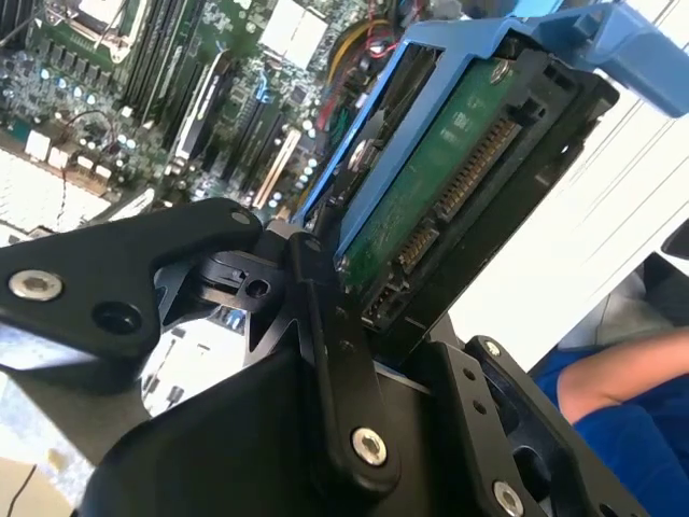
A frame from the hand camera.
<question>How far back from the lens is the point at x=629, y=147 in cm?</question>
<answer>43.9</answer>
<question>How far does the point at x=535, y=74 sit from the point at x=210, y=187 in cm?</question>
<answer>40.3</answer>
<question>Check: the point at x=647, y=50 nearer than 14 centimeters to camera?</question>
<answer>yes</answer>
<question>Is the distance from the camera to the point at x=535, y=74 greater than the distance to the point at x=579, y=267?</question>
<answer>no</answer>
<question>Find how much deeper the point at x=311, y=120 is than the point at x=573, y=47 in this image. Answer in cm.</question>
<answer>32.3</answer>
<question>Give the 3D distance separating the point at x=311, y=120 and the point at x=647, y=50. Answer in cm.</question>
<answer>35.7</answer>
